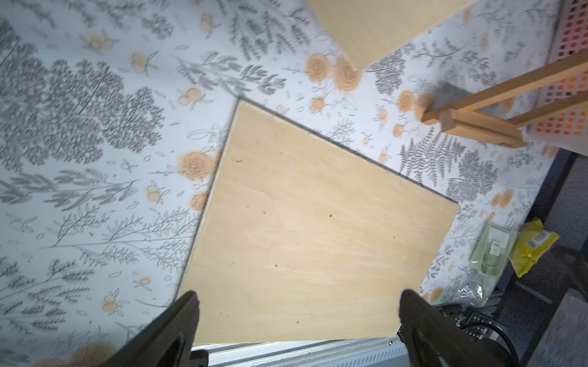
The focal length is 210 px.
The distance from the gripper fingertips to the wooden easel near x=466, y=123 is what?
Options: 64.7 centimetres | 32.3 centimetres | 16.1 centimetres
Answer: 32.3 centimetres
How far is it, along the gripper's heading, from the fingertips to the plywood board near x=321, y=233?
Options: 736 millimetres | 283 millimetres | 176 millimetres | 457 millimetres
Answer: 176 millimetres
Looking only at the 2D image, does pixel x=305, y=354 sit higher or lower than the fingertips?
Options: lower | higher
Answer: lower
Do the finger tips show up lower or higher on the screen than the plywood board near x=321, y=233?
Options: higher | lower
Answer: lower
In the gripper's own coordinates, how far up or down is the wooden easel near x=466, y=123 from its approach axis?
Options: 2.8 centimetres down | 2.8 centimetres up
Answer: 2.8 centimetres up
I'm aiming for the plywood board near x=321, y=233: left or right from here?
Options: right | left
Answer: right
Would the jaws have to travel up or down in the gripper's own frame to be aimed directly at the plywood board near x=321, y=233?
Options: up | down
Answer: down
